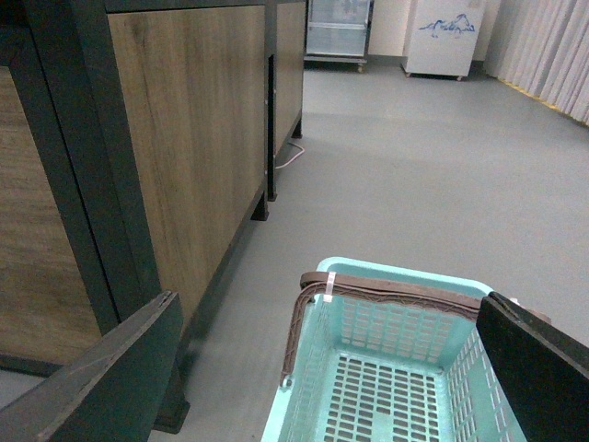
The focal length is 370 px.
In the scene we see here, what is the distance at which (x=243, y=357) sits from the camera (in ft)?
2.23

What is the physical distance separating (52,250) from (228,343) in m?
0.40

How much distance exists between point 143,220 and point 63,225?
0.255 ft

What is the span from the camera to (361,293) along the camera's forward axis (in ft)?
1.36

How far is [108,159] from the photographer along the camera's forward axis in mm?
322

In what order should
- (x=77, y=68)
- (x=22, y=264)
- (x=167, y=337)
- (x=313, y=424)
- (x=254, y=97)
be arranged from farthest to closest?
(x=254, y=97) → (x=313, y=424) → (x=22, y=264) → (x=77, y=68) → (x=167, y=337)

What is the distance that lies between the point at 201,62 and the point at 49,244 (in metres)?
0.31

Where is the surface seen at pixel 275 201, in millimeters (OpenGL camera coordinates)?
(-62, 82, -1217)

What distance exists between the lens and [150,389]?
8.3cm

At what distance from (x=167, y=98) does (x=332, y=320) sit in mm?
459

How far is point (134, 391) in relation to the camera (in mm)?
76

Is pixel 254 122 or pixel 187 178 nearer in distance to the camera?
pixel 187 178

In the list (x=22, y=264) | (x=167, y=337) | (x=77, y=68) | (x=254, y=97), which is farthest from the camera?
(x=254, y=97)

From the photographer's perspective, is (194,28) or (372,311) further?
(372,311)

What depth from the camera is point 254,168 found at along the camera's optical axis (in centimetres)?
92.8

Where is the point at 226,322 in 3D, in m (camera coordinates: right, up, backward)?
(-0.138, -0.198, -0.752)

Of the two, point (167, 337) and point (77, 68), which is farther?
point (77, 68)

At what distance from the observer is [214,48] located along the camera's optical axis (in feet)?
1.84

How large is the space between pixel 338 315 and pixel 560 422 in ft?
1.98

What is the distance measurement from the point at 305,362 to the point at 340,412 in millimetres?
175

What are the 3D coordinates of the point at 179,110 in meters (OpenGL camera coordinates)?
(-0.144, 0.145, -0.461)

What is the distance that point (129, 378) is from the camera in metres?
0.07

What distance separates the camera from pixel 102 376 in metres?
0.07
